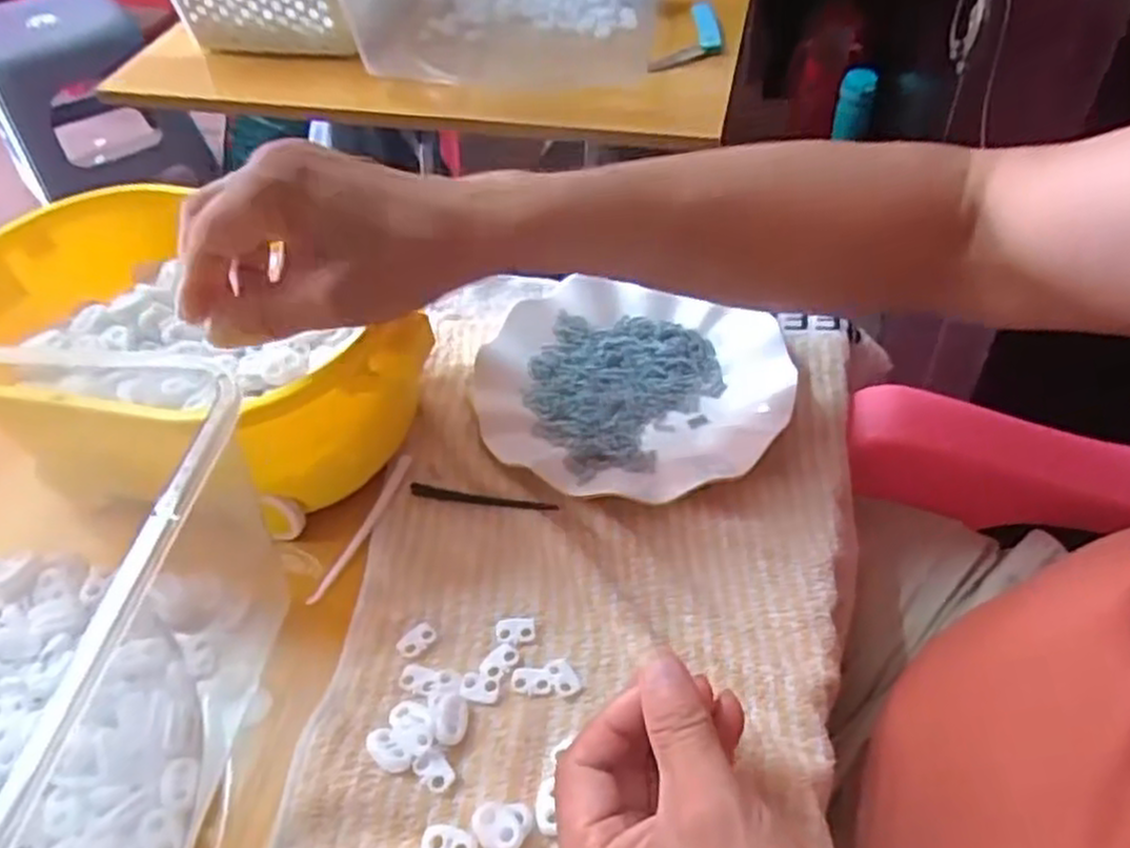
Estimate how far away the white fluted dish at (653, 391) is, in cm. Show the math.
Opposite edges: (470, 389), (796, 389)
Physical span ≈ 19.4 cm
Apparent span = 796 − 470 = 326 px
Focal length ≈ 800 px
Depth = focal length × physical span / apparent span = 800 × 19.4 / 326 = 47.6 cm
